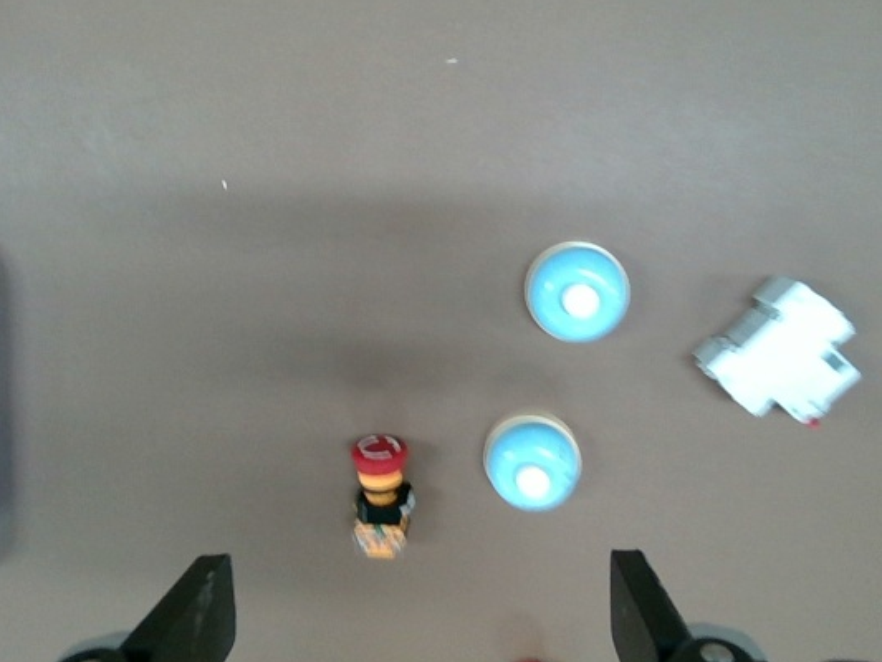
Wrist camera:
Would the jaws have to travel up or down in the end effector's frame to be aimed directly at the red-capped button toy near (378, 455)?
Down
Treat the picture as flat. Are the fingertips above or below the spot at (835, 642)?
Above
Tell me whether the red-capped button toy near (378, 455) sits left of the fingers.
Yes
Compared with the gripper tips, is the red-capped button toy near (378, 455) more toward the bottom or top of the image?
Top
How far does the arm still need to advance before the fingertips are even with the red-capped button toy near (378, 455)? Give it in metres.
Approximately 0.255 metres
